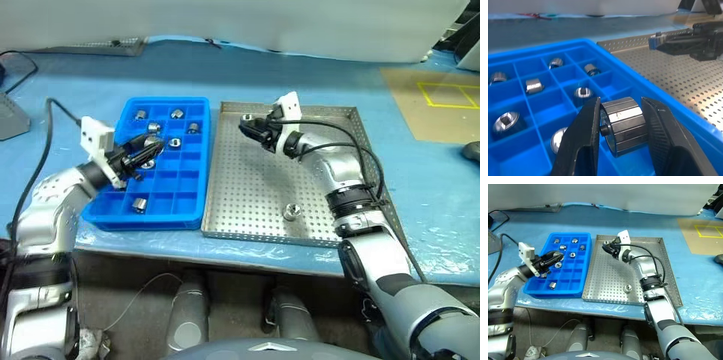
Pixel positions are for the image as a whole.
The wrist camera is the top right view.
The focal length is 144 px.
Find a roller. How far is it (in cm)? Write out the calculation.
Pixel: (624, 124)
Edges: (613, 100), (631, 150)
Size in pixels = sqrt((631 - 613)**2 + (150 - 100)**2) = 53 px
Actual size ~ 3.3 cm
Depth = focal length * actual size / size in pixels = 144 * 3.3 / 53 = 9.0 cm
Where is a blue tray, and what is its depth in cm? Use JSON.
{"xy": [609, 54], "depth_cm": 27.7}
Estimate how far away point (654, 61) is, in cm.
38.8
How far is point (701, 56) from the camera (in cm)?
21.9
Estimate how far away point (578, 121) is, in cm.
7.1
